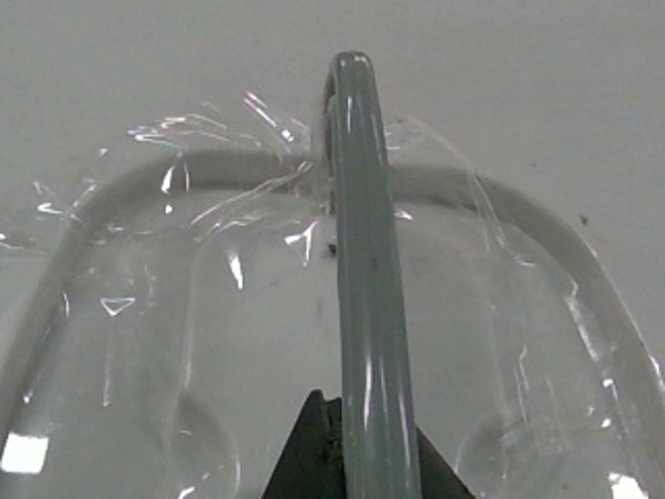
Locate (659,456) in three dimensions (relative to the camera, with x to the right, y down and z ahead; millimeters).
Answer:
(47, 30, 126)

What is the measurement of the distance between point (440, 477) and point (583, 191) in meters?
0.099

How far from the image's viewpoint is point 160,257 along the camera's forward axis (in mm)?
140

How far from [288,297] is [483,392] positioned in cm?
3.4

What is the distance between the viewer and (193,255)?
0.460 feet

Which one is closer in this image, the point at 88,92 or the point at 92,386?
the point at 92,386

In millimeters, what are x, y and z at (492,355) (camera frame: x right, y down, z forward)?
(25, 17, 134)

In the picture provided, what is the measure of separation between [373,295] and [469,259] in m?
0.068

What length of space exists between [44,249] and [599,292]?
0.095m

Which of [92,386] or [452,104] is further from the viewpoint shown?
[452,104]

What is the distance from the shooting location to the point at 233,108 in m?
0.165

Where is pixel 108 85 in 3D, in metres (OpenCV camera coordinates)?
(-0.046, -0.034, 0.167)

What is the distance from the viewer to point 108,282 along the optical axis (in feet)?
0.443

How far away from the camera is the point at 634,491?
121 millimetres

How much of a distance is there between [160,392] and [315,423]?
0.154 feet

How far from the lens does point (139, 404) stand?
121 mm

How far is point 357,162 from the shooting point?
0.285ft

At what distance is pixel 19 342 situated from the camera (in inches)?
4.85

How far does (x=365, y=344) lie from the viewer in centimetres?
8.2

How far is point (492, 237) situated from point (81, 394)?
7.6 centimetres
